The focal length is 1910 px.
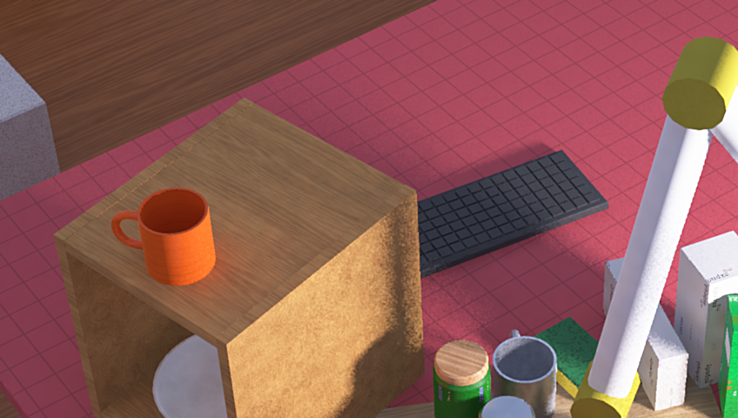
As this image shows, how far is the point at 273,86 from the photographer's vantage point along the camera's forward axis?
2896mm

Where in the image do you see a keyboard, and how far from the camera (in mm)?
(503, 211), 2640 mm

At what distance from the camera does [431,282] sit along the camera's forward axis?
8.425 feet

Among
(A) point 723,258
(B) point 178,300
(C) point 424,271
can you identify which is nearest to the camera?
(B) point 178,300

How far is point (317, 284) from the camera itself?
2157mm

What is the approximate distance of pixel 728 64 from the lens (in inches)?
74.35

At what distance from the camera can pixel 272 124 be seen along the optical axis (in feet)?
7.678

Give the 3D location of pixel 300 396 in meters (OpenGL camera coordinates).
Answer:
(-0.080, -0.219, -2.234)

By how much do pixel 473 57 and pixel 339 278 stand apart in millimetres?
823

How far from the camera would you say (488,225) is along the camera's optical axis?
8.594 ft

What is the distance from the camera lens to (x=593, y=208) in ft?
8.668

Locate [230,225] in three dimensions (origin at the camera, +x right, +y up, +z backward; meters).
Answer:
(-0.160, -0.019, -2.209)

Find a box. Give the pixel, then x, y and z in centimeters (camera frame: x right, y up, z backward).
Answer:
(705, 302), at (40.5, -11.3, -230.8)

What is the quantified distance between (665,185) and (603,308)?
21.62 inches

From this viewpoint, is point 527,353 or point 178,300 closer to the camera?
point 178,300

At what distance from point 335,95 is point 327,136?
9.5 cm

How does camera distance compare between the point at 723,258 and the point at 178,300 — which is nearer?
the point at 178,300

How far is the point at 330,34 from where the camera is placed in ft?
13.244

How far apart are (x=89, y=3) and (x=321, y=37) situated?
531 mm
